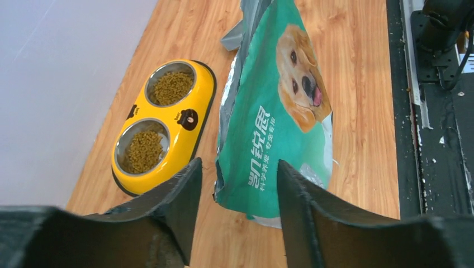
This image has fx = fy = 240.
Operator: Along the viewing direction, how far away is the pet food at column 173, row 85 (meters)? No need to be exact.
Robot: 0.62 meters
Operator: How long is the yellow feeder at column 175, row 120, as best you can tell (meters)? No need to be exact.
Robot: 0.35 meters
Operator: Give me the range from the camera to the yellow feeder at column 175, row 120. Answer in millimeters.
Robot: 542 millimeters
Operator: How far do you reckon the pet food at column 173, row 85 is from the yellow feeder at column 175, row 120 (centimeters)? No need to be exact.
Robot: 13 centimeters
